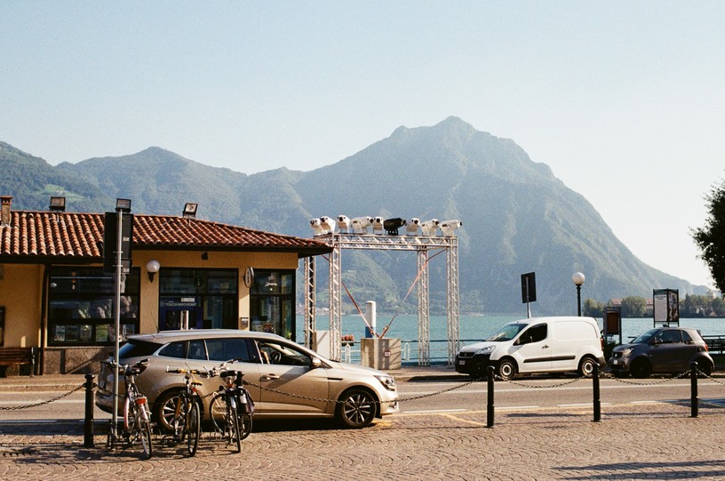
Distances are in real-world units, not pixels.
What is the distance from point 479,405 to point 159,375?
7196mm

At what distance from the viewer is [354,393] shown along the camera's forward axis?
13.4 meters

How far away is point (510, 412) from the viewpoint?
1569 cm

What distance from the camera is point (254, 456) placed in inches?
429

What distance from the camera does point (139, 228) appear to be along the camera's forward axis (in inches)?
1055

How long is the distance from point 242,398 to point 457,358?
14377 mm

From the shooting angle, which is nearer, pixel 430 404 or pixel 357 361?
pixel 430 404

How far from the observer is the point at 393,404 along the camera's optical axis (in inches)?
537

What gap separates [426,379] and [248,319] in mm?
5756

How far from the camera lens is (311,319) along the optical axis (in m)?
29.2

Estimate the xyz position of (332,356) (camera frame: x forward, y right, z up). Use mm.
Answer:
(28582, -1012, -3953)

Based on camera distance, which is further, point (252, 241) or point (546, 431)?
point (252, 241)

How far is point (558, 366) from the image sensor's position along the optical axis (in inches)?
962

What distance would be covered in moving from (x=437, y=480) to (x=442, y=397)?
9.18m

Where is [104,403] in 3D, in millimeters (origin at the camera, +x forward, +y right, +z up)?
(12594, -3863, -2433)

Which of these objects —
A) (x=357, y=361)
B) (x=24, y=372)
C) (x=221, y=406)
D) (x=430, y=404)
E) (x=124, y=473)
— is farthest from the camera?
(x=357, y=361)

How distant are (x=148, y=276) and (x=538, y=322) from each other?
1167cm

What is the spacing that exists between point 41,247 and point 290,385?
1347 centimetres

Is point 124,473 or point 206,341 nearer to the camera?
point 124,473

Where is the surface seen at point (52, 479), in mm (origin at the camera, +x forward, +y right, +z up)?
(9435, -3466, -2675)

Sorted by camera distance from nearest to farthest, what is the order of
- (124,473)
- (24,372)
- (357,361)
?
1. (124,473)
2. (24,372)
3. (357,361)

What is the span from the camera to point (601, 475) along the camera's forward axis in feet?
32.0

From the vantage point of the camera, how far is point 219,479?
9.41 metres
